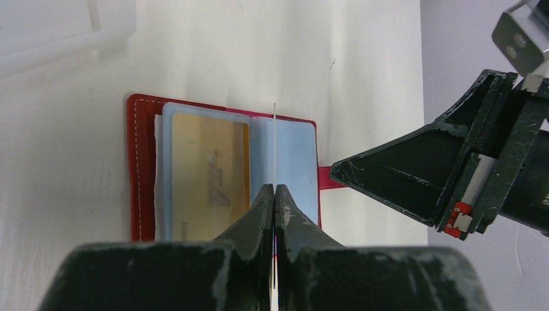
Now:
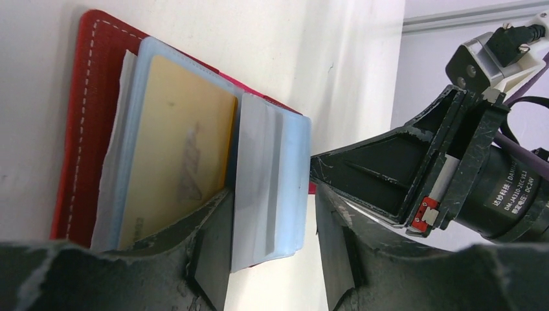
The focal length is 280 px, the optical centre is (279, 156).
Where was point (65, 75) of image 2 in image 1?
[123, 139]
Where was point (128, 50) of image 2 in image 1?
[156, 114]
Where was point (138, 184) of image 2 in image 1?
[178, 197]
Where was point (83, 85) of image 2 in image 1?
[134, 142]
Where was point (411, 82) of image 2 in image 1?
[439, 47]
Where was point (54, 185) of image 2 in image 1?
[130, 206]
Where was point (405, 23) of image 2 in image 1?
out of view
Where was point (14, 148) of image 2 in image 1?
[106, 188]
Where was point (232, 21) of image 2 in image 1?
[227, 62]
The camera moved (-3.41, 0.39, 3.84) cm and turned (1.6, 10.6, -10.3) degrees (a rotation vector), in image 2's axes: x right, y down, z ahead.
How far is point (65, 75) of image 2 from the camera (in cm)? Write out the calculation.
In image 1: (123, 139)
Lens distortion: small
With the camera's turn undone = (123, 139) rotated by (-1.6, -10.6, 10.3) degrees = (53, 109)
Shift in y = 109 − 75 = 34 px
Pixels from centre = 109 − 156 = -47 px
Depth = (focal length × move down − pixels from centre × move ahead) ÷ shift = (280 × 0.39 − (-47) × 3.84) ÷ 34 = (109.2 − (-180.48)) ÷ 34 = 289.68 ÷ 34 = 8.5 cm
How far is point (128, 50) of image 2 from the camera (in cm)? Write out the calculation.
In image 1: (156, 114)
Lens distortion: small
With the camera's turn undone = (156, 114) rotated by (-1.6, -10.6, 10.3) degrees = (99, 90)
Shift in y = 90 − 50 = 40 px
Pixels from centre = 90 − 156 = -66 px
Depth = (focal length × move down − pixels from centre × move ahead) ÷ shift = (280 × 0.39 − (-66) × 3.84) ÷ 40 = (109.2 − (-253.44)) ÷ 40 = 362.64 ÷ 40 = 9.1 cm
